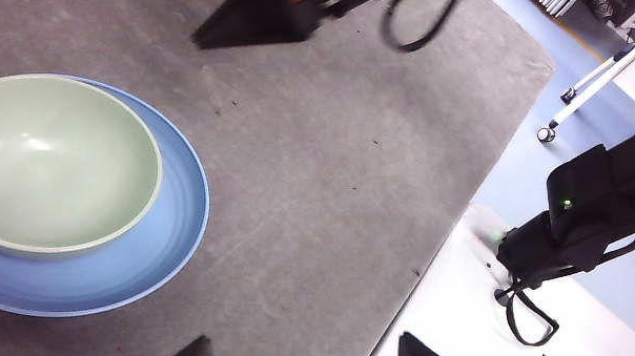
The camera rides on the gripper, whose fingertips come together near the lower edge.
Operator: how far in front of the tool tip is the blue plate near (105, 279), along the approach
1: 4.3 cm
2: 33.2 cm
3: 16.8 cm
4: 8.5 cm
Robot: 3: 16.8 cm
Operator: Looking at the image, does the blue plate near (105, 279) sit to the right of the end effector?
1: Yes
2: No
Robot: 2: No
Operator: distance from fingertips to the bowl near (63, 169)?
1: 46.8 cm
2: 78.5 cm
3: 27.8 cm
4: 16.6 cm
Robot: 3: 27.8 cm
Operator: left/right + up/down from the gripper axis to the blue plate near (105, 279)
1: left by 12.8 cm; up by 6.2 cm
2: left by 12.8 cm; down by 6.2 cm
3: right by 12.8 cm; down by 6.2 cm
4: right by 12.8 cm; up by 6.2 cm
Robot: 2: left by 12.8 cm; down by 6.2 cm
